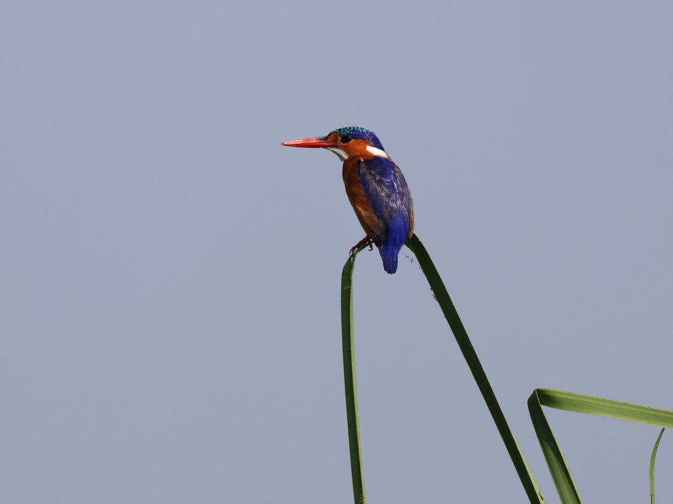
The camera is separated from the malachite kingfisher by 720 mm.
The 3D distance between the malachite kingfisher near (371, 189) and pixel (380, 195) comes to 11 mm.
In the real scene, pixel (350, 150) and pixel (370, 148) are separated by 13 mm, point to point.
The range from the camera to pixel (350, 150) is 767 mm.
Pixel (368, 149) sits 766 mm from the camera.
The depth of pixel (370, 148) is 767 mm.
From the lens, pixel (380, 195) is about 710 mm away.
